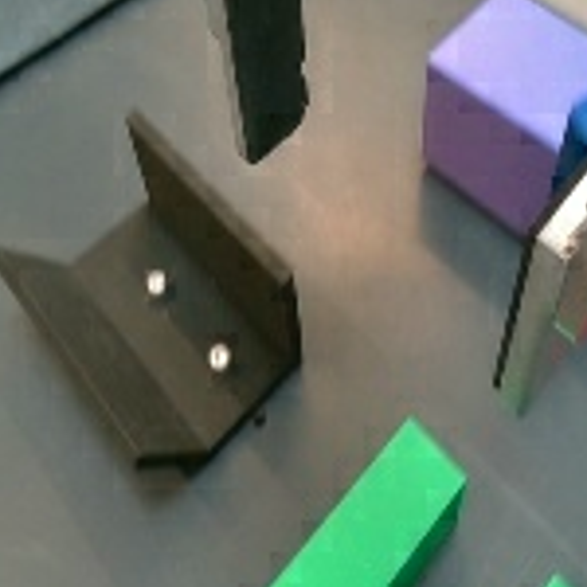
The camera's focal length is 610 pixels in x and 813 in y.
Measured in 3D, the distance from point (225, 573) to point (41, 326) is 11 centimetres.
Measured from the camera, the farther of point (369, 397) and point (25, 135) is point (25, 135).
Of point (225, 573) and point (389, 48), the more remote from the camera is point (389, 48).
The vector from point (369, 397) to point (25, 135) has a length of 26 centimetres.
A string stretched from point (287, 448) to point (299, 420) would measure 1 centimetre.
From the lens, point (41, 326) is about 28 centimetres away.
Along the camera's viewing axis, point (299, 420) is 28 centimetres out.
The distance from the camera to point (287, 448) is 27 centimetres.
